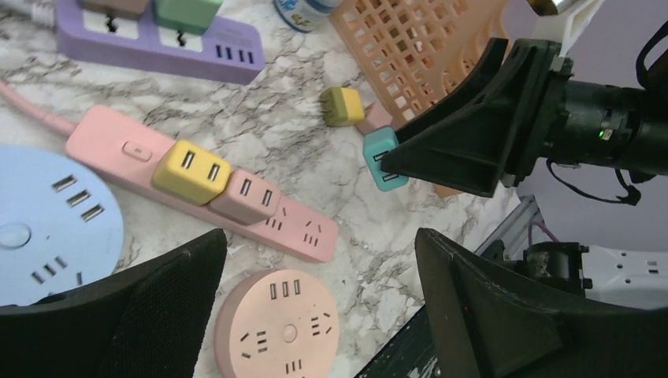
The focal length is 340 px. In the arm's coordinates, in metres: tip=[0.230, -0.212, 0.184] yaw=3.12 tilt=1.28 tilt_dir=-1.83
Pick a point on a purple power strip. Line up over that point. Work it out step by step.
Purple power strip: at (226, 57)
Spot straight below the gripper: (192, 269)
Error right in the picture ≈ -0.005 m, after correcting for the viewing angle (in raw pixels, the point is right of the landing spot)
Error up in the picture ≈ 0.185 m
Picture right, in the arm's axes = (cos(yaw), sin(yaw)) = (cos(3.12), sin(3.12)) = (-1.000, 0.022)
Picture up, in the arm's axes = (-sin(yaw), cos(yaw)) = (-0.022, -1.000)
Move = error right × picture right + error up × picture up = -0.005 × (-1.000, 0.022) + 0.185 × (-0.022, -1.000) = (0.001, -0.185) m
Goal = tip + move = (0.230, -0.212) + (0.001, -0.185) = (0.231, -0.397) m
Distance to move = √(0.001² + (-0.185)²) = 0.185 m
Lined up before the move (within 0.02 m)? 0.185 ≥ 0.02, so no
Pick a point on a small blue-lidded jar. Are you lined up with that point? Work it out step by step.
Small blue-lidded jar: at (307, 20)
Spot straight below the gripper: (192, 269)
Error right in the picture ≈ 0.083 m
Error up in the picture ≈ 0.287 m
Picture right, in the arm's axes = (cos(yaw), sin(yaw)) = (cos(3.12), sin(3.12)) = (-1.000, 0.022)
Picture up, in the arm's axes = (-sin(yaw), cos(yaw)) = (-0.022, -1.000)
Move = error right × picture right + error up × picture up = 0.083 × (-1.000, 0.022) + 0.287 × (-0.022, -1.000) = (-0.089, -0.285) m
Goal = tip + move = (0.230, -0.212) + (-0.089, -0.285) = (0.141, -0.497) m
Distance to move = √((-0.089)² + (-0.285)²) = 0.299 m
Lined up (within 0.02 m)? 0.299 ≥ 0.02, so no
